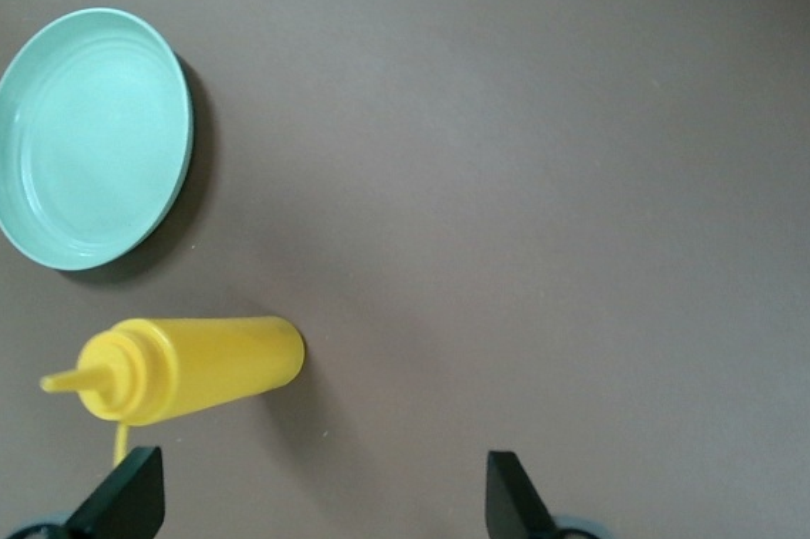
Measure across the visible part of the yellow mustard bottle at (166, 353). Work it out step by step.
Real span ≈ 5.1 cm
Edges: (150, 318), (195, 412)
Apparent span = √((195 − 150)² + (412 − 318)²) = 104 px
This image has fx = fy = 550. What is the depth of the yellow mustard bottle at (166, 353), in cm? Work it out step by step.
Distance from the camera = focal length × real span ÷ apparent span = 550 × 5.1 ÷ 104 = 27.0 cm
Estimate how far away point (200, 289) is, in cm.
39.7
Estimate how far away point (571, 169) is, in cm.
32.1
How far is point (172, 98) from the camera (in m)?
0.404
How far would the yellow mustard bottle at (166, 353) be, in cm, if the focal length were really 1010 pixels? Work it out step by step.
Distance from the camera = focal length × real span ÷ apparent span = 1010 × 5.1 ÷ 104 = 49.5 cm
